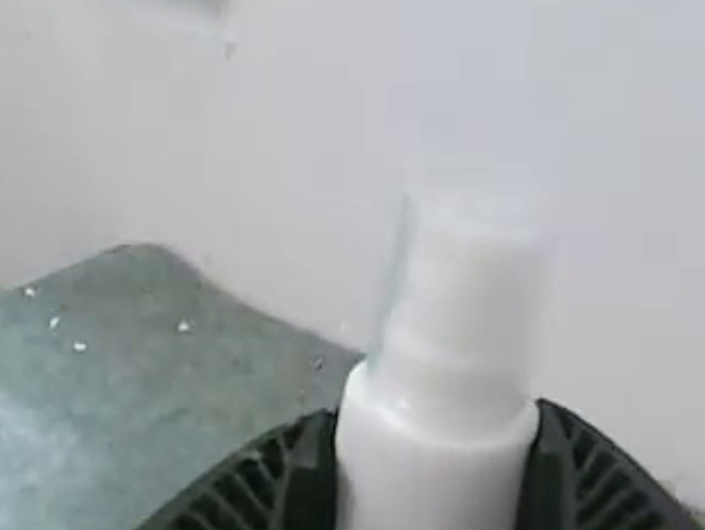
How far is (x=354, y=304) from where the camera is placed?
29.58 inches

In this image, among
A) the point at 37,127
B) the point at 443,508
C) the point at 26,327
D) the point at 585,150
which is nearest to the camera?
the point at 443,508

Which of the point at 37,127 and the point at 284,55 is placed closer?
the point at 284,55

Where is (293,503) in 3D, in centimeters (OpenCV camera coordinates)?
(-0.6, 2.6, 11.4)

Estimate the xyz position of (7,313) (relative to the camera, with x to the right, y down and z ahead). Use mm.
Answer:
(-241, 34, 761)

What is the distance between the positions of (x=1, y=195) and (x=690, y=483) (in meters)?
0.70

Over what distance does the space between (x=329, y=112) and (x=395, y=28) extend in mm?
91

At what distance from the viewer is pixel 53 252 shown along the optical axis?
99.0 cm

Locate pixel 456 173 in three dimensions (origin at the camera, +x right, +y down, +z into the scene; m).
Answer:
(0.067, -0.059, 0.652)

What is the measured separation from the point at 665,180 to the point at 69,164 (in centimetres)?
55.8

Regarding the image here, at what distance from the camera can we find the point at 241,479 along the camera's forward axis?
0.370 feet

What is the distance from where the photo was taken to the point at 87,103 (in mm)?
872

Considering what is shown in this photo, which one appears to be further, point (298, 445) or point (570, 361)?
point (570, 361)

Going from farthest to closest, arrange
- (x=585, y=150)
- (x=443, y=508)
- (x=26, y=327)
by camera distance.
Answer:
(x=26, y=327) → (x=585, y=150) → (x=443, y=508)

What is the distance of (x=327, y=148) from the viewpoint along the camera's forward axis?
0.72m

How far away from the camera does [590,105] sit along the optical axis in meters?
0.57

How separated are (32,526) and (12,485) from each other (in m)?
0.04

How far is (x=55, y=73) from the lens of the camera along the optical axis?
2.891 ft

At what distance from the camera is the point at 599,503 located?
107mm

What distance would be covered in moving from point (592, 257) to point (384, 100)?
172 mm

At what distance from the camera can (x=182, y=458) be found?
62.8 cm

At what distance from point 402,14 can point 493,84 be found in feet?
0.24
